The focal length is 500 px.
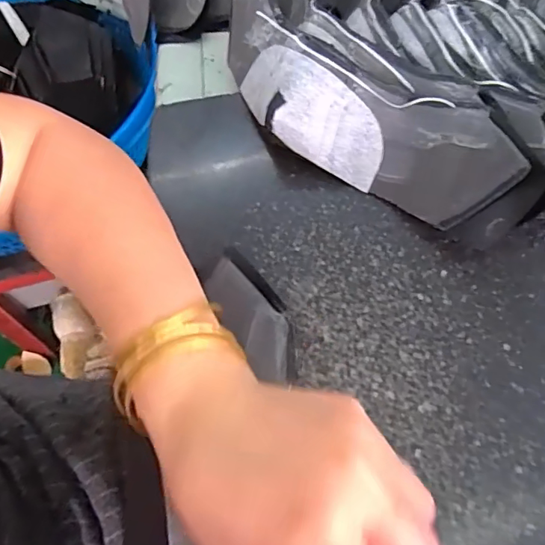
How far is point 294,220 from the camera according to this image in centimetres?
33.8

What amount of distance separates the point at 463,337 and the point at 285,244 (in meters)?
0.12

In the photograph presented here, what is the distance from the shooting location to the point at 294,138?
34.0cm

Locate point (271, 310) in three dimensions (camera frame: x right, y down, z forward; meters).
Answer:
(0.003, 0.018, 0.294)

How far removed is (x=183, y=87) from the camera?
0.47 meters

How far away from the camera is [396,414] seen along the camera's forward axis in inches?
10.62

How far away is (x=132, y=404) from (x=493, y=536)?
0.17 meters

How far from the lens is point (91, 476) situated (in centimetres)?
36.6

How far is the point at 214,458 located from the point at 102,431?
20.4 centimetres

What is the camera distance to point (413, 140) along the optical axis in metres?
0.31

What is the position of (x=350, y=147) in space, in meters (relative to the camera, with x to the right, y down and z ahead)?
(0.056, -0.089, 0.330)

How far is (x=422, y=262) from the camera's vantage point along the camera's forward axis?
1.004ft

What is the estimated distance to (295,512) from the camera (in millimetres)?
186

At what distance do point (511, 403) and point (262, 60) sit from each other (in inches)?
11.46

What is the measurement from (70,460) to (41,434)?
3.3 centimetres

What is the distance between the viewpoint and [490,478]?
0.816 feet

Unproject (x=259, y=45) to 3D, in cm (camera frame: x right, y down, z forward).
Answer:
(-0.9, -18.9, 38.3)
